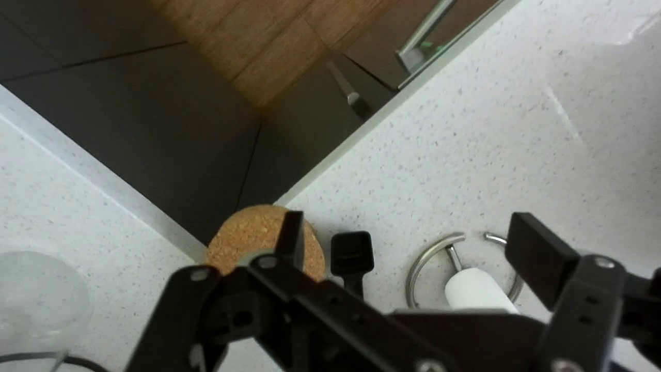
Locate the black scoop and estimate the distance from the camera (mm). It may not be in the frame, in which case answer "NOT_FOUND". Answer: x=352, y=252, 397 mm
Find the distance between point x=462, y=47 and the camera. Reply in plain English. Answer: I'd say 336 mm.
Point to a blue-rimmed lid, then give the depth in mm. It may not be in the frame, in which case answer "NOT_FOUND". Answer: NOT_FOUND
